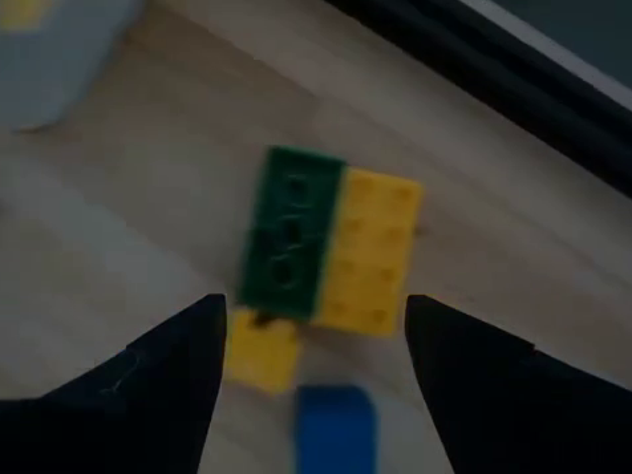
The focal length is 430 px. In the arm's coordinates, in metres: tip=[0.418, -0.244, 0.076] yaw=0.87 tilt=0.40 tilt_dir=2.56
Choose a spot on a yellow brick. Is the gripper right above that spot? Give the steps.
Yellow brick: at (380, 252)
Spot straight below the gripper: (312, 290)
Offset right in the picture ≈ 0.027 m
Offset up in the picture ≈ 0.015 m
Picture right, in the arm's axes = (cos(yaw), sin(yaw)) = (cos(0.87), sin(0.87)) = (0.645, 0.764)
Picture up, in the arm's axes = (-sin(yaw), cos(yaw)) = (-0.764, 0.645)
Move = offset right × picture right + offset up × picture up = 0.027 × (0.645, 0.764) + 0.015 × (-0.764, 0.645) = (0.006, 0.030) m
New position = tip + move = (0.418, -0.244) + (0.006, 0.030) = (0.424, -0.214) m
Distance to move = √(0.006² + 0.030²) = 0.031 m
Lined up (within 0.02 m)? 0.031 ≥ 0.02, so no
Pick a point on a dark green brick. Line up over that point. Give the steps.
Dark green brick: at (291, 235)
Spot straight below the gripper: (312, 290)
Offset right in the picture ≈ -0.009 m
Offset up in the picture ≈ 0.021 m
Picture right, in the arm's axes = (cos(yaw), sin(yaw)) = (cos(0.87), sin(0.87)) = (0.645, 0.764)
Picture up, in the arm's axes = (-sin(yaw), cos(yaw)) = (-0.764, 0.645)
Move = offset right × picture right + offset up × picture up = -0.009 × (0.645, 0.764) + 0.021 × (-0.764, 0.645) = (-0.022, 0.007) m
New position = tip + move = (0.418, -0.244) + (-0.022, 0.007) = (0.396, -0.237) m
Distance to move = √((-0.022)² + 0.007²) = 0.023 m
Lined up already (within 0.02 m)? 0.023 ≥ 0.02, so no
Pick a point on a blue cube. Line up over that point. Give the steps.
Blue cube: at (335, 414)
Spot straight below the gripper: (312, 290)
Offset right in the picture ≈ 0.009 m
Offset up in the picture ≈ -0.046 m
Picture right, in the arm's axes = (cos(yaw), sin(yaw)) = (cos(0.87), sin(0.87)) = (0.645, 0.764)
Picture up, in the arm's axes = (-sin(yaw), cos(yaw)) = (-0.764, 0.645)
Move = offset right × picture right + offset up × picture up = 0.009 × (0.645, 0.764) + (-0.046) × (-0.764, 0.645) = (0.041, -0.023) m
New position = tip + move = (0.418, -0.244) + (0.041, -0.023) = (0.459, -0.267) m
Distance to move = √(0.041² + (-0.023)²) = 0.047 m
Lined up already (within 0.02 m)? 0.047 ≥ 0.02, so no
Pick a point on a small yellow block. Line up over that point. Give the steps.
Small yellow block: at (263, 353)
Spot straight below the gripper: (312, 290)
Offset right in the picture ≈ -0.018 m
Offset up in the picture ≈ -0.023 m
Picture right, in the arm's axes = (cos(yaw), sin(yaw)) = (cos(0.87), sin(0.87)) = (0.645, 0.764)
Picture up, in the arm's axes = (-sin(yaw), cos(yaw)) = (-0.764, 0.645)
Move = offset right × picture right + offset up × picture up = -0.018 × (0.645, 0.764) + (-0.023) × (-0.764, 0.645) = (0.006, -0.029) m
New position = tip + move = (0.418, -0.244) + (0.006, -0.029) = (0.424, -0.273) m
Distance to move = √(0.006² + (-0.029)²) = 0.030 m
Lined up already (within 0.02 m)? 0.030 ≥ 0.02, so no
